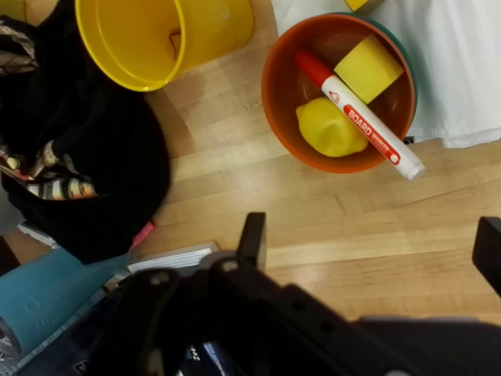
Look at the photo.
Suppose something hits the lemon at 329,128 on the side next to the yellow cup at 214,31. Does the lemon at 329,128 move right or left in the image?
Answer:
Right
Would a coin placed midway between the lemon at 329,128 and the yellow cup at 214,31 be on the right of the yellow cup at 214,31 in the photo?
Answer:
Yes
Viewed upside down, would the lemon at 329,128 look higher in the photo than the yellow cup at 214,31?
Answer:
Yes
